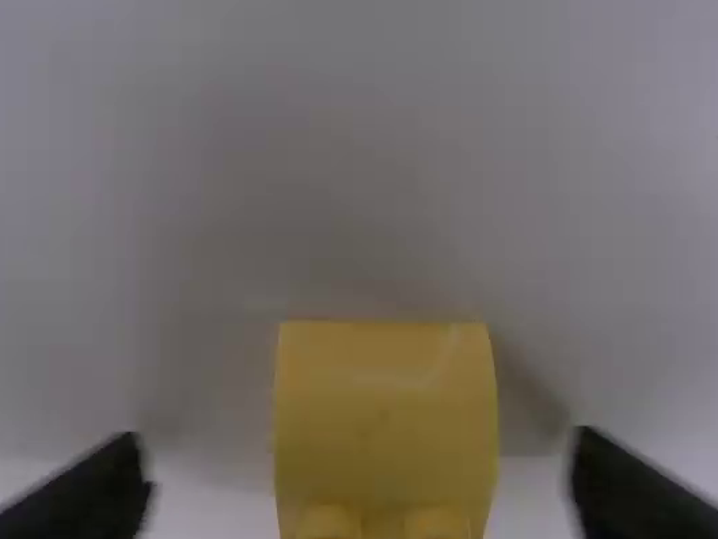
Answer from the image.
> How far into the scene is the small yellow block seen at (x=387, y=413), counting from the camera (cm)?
8
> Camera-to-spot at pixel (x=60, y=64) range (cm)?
6
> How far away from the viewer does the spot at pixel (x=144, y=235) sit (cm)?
8
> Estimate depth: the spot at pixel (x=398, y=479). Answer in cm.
8
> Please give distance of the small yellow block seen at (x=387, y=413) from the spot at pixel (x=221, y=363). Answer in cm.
3
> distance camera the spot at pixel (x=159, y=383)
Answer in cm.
9
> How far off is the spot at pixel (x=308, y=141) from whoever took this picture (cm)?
7
